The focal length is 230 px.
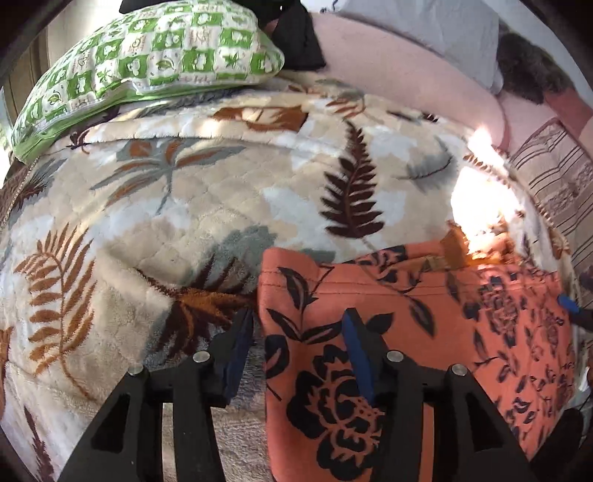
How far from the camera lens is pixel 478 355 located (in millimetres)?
119

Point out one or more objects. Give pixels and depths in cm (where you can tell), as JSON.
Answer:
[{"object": "thick fleece blanket", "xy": [185, 208], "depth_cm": 17.0}, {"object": "green checked pillow", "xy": [148, 63]}, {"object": "leaf-print blanket", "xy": [222, 208], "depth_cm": 17.7}]

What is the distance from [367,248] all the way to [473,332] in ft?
0.379

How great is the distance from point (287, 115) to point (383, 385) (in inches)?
11.86

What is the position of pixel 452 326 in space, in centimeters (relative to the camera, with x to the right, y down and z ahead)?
(11.3, 5.2, 13.1)

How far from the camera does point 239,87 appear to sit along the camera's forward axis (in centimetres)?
30.1

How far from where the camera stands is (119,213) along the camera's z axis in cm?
15.4

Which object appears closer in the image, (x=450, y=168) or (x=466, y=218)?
(x=466, y=218)

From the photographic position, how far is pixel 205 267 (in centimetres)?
14.7

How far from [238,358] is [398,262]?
5.16 inches

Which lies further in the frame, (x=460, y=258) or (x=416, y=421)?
(x=460, y=258)

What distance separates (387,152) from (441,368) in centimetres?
27.1

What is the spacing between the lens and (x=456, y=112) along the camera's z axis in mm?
381

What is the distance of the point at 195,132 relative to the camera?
211 millimetres

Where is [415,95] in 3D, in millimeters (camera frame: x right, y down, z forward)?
(268, -359, 365)

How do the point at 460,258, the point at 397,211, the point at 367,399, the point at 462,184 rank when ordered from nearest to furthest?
the point at 367,399 → the point at 460,258 → the point at 397,211 → the point at 462,184

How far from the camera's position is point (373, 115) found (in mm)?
329

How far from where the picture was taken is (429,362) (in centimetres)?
11.5
